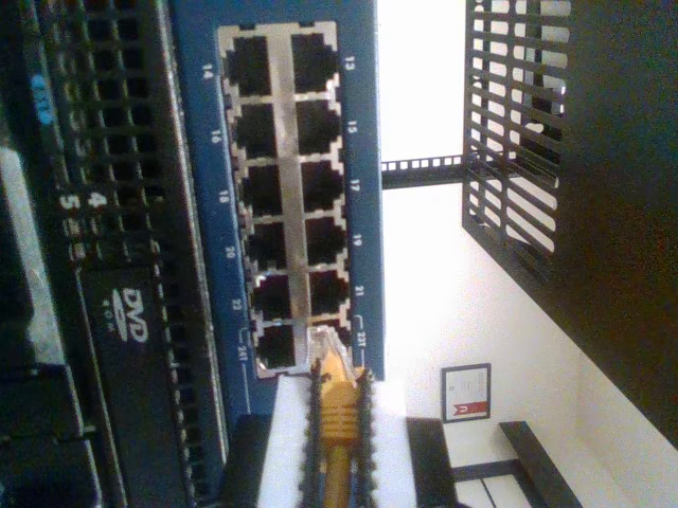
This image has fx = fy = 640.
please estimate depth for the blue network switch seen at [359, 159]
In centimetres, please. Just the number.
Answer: 15
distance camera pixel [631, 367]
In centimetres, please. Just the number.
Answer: 33
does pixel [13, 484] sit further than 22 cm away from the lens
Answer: No.
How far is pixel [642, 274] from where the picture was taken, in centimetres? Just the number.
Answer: 31
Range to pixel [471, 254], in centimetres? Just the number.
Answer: 290
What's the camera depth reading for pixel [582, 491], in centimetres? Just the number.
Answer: 304
